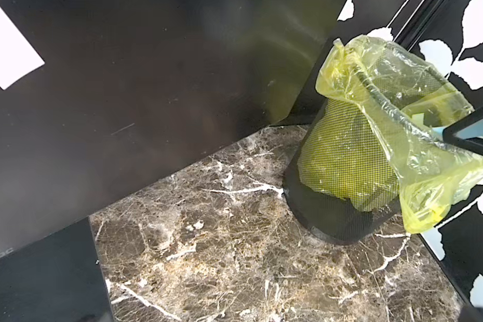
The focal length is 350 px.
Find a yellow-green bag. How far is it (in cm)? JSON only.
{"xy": [374, 157], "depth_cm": 48.0}
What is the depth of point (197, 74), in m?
0.25
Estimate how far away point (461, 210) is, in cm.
73.4
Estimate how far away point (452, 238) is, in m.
0.75
